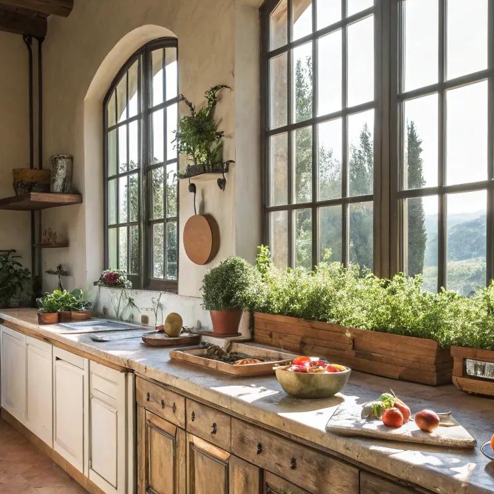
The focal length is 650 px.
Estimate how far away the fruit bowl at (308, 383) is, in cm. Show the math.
Edge pixels: (275, 376), (349, 377)
Real size ≈ 27.0 cm
Apparent size = √((349 - 275)² + (377 - 376)²) = 74 px
Depth = focal length × real size / apparent size = 650 × 27.0 / 74 = 237.2 cm
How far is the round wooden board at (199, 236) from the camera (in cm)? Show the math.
Edge pixels: (201, 213), (201, 266)
Real size ≈ 33.2 cm
Apparent size = 266 - 213 = 53 px
Depth = focal length × real size / apparent size = 650 × 33.2 / 53 = 407.2 cm
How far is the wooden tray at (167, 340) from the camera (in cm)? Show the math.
Edge pixels: (141, 339), (201, 340)
Real size ≈ 34.9 cm
Apparent size = √((201 - 141)² + (340 - 339)²) = 60 px
Depth = focal length × real size / apparent size = 650 × 34.9 / 60 = 378.1 cm
